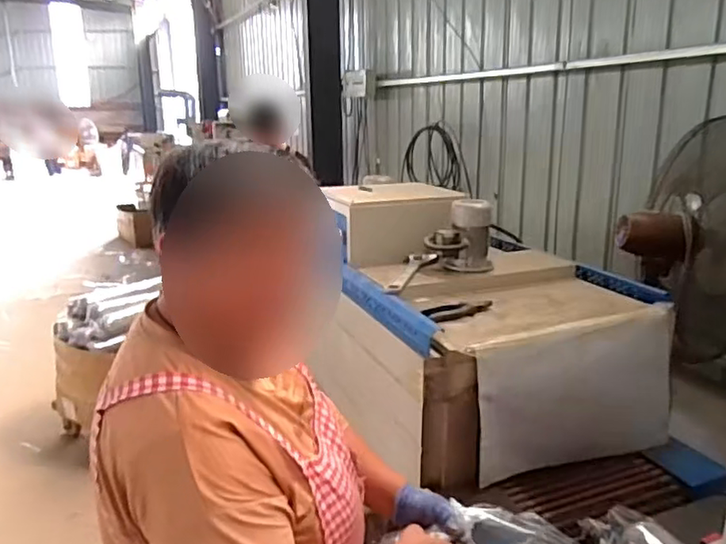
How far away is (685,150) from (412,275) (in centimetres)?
148.8

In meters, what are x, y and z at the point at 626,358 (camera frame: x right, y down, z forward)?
(0.631, 0.207, 1.411)

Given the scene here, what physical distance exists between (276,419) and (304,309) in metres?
0.15

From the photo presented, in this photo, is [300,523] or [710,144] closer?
[300,523]

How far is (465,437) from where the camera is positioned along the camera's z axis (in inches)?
50.64

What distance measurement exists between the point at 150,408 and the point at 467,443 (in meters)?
0.81

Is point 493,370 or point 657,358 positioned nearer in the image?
point 493,370

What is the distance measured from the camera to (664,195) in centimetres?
247.0

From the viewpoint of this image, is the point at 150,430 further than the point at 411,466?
No

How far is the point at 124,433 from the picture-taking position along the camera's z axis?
66.3 cm

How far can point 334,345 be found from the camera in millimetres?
1603

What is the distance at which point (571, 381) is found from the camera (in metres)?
1.35

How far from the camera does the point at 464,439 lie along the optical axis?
4.223 feet

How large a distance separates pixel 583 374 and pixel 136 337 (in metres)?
1.03

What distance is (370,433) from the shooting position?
1466 mm

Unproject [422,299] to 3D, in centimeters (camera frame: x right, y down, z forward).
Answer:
(16.7, 7.9, 167.3)

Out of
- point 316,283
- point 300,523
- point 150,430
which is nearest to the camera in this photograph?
point 150,430

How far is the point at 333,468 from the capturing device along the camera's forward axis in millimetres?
815

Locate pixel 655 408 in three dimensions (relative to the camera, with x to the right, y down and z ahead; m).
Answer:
(0.749, 0.351, 1.506)

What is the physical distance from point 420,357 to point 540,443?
35.8 cm

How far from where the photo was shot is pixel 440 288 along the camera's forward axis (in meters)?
1.68

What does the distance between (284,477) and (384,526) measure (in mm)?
347

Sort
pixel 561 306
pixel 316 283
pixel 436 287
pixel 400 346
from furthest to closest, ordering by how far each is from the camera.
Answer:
1. pixel 436 287
2. pixel 561 306
3. pixel 400 346
4. pixel 316 283
